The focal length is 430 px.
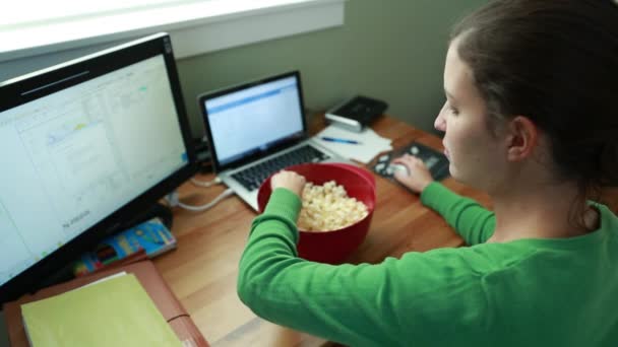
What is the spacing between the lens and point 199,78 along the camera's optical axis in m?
1.18

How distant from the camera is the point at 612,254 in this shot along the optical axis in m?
0.61

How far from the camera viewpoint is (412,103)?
1872 millimetres

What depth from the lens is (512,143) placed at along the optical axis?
566 millimetres

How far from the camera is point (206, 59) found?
1.17 metres

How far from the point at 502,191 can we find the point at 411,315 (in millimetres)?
236

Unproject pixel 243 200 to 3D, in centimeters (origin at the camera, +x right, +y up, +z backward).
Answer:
(-16, -7, -104)

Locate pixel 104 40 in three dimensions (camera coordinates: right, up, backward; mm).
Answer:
(-452, 295, -951)

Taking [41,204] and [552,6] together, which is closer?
[552,6]

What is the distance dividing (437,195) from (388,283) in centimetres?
46

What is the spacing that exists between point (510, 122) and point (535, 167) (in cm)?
8

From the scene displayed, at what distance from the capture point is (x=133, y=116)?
860mm

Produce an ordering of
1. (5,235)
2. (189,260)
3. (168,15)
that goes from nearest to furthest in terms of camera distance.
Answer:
(5,235)
(189,260)
(168,15)

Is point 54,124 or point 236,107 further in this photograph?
point 236,107

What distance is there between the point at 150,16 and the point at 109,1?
94mm

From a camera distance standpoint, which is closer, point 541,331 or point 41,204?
point 541,331

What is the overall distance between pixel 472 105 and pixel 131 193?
677 millimetres

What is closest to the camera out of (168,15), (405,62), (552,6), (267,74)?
(552,6)

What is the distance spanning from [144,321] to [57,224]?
0.81 ft

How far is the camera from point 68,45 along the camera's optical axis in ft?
2.98

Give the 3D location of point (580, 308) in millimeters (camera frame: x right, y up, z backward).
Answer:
(358, -179, -567)

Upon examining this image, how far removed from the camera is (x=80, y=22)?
3.18 feet

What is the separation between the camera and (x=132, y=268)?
806 mm
